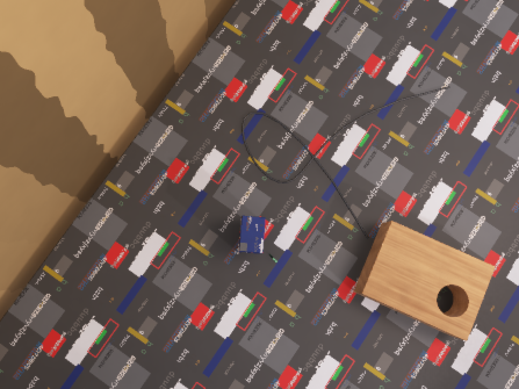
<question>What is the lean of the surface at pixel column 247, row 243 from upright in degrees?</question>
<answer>90</answer>
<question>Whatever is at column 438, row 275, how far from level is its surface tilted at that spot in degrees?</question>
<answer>0</answer>
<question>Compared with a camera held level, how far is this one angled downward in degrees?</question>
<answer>82</answer>
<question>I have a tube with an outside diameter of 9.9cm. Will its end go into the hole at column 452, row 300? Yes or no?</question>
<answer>No</answer>
